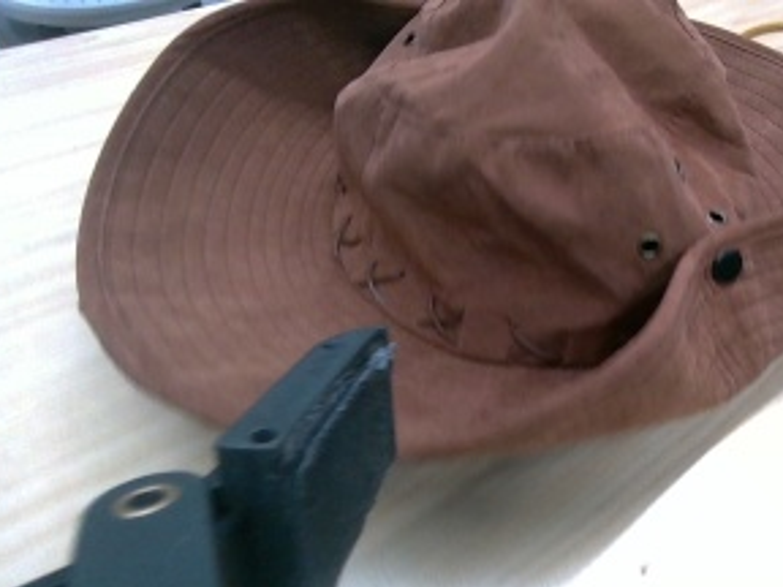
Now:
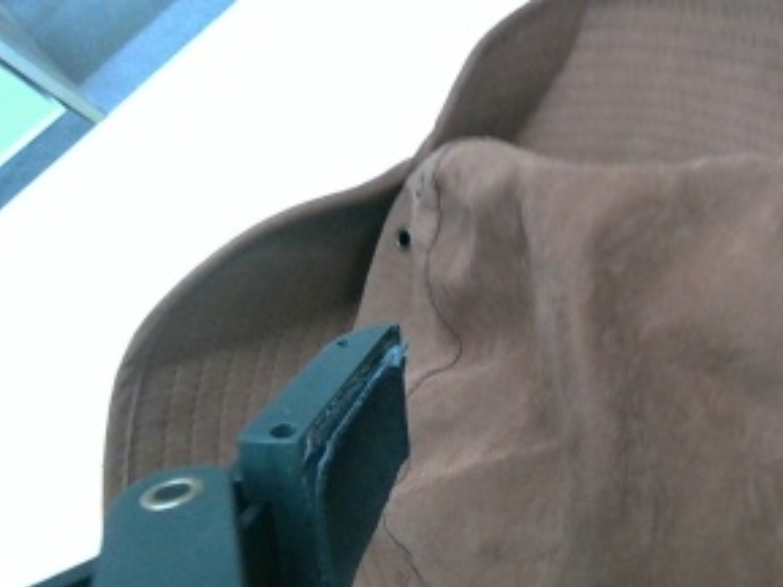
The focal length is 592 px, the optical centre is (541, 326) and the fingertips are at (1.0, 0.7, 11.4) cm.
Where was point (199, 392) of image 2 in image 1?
[217, 97]
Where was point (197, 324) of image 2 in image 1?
[240, 48]
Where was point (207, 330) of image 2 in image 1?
[245, 57]
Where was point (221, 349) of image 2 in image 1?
[246, 79]
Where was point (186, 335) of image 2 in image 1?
[229, 52]
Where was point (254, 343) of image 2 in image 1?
[269, 91]
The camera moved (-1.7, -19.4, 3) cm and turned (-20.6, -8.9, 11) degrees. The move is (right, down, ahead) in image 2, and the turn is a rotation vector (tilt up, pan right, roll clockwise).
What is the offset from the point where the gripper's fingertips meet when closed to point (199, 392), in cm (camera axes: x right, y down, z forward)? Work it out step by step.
In image 1: (217, 97)
Lens distortion: small
Corrected for the turn = (217, 97) rotated by (20.6, 8.9, -11) degrees = (213, -91)
Shift in y = -91 - 392 = -483 px
Pixels from centre = -91 - 326 = -417 px
Depth = (focal length · move down - pixels from centre · move ahead) / shift = (592 · (-19.4) - (-417) · 3) / (-483) = (-11484.8 - (-1251)) / (-483) = -10233.8 / (-483) = 21.2 cm
Right of the camera = (x - centre x) · depth / focal length = (199 - 541) · 21.2 / 592 = -12.2 cm
Down from the camera = (y - centre y) · depth / focal length = (392 - 326) · 21.2 / 592 = 2.4 cm
Offset = (right, down, depth) - fingertips = (-12.2, 2.4, 21.2) - (1.0, 0.7, 11.4) = (-13.2, 1.7, 9.8) cm
Between the fingers? no
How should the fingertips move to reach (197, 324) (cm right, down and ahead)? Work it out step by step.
In image 1: (240, 48)
Lens distortion: small
Corrected for the turn = (240, 48) rotated by (20.6, 8.9, -11) degrees = (213, -164)
Shift in y = -164 - 324 = -488 px
Pixels from centre = -164 - 326 = -490 px
Depth = (focal length · move down - pixels from centre · move ahead) / shift = (592 · (-19.4) - (-490) · 3) / (-488) = (-11484.8 - (-1470)) / (-488) = -10014.8 / (-488) = 20.5 cm
Right of the camera = (x - centre x) · depth / focal length = (197 - 541) · 20.5 / 592 = -11.9 cm
Down from the camera = (y - centre y) · depth / focal length = (324 - 326) · 20.5 / 592 = -0.1 cm
Offset = (right, down, depth) - fingertips = (-11.9, -0.1, 20.5) - (1.0, 0.7, 11.4) = (-12.9, -0.8, 9.1) cm
Between the fingers? no
